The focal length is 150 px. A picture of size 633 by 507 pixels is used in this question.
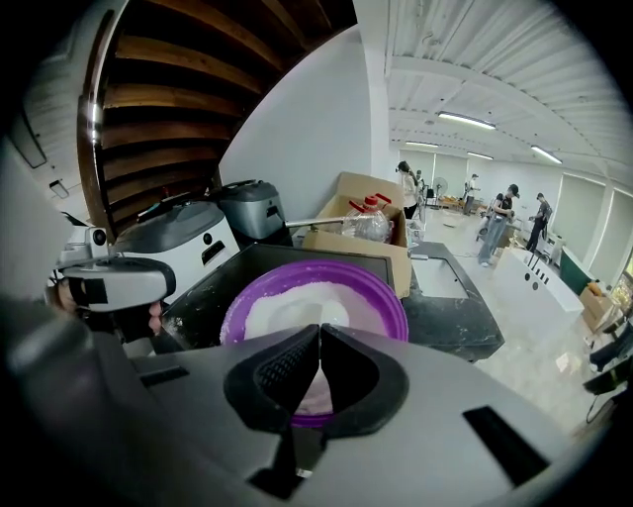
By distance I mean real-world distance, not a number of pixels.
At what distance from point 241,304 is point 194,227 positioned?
595 mm

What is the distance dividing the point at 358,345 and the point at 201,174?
6.944 ft

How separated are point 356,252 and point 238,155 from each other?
5.190 feet

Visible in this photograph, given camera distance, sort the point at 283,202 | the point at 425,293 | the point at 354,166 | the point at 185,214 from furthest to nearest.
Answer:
the point at 283,202, the point at 354,166, the point at 425,293, the point at 185,214

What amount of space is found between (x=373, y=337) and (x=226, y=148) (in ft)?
6.374

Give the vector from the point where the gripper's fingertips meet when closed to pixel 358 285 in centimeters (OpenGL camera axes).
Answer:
(5.3, 1.2, -6.9)

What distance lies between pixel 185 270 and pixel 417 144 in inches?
246.29

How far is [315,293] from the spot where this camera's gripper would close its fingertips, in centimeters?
8.1

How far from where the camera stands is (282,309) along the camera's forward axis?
162 millimetres

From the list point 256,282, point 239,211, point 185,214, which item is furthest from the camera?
point 239,211

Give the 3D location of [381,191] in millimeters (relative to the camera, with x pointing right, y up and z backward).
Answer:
(503, 499, -1137)

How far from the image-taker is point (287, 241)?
56.96 inches

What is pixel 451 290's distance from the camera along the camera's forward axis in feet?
2.263

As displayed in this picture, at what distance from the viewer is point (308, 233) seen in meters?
0.780

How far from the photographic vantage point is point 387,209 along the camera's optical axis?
110.4 cm

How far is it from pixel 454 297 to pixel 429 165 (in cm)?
609.5

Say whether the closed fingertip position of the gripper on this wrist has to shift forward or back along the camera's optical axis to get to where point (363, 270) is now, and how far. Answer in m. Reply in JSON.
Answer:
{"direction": "forward", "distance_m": 0.066}

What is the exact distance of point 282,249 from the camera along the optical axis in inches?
23.45

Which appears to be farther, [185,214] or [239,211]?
[239,211]

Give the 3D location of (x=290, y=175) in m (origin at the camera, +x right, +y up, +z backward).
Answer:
(-0.288, 0.732, -1.330)

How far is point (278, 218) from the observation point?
1268mm

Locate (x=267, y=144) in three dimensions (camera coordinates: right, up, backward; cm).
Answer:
(-50.2, 102.8, -120.1)

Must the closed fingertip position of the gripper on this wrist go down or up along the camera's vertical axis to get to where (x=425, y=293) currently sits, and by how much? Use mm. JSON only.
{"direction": "down", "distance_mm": 173}

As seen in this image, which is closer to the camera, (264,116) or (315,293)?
(315,293)

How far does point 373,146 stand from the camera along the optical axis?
1088 mm

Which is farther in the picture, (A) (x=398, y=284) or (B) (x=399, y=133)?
(B) (x=399, y=133)

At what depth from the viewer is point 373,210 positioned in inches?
26.96
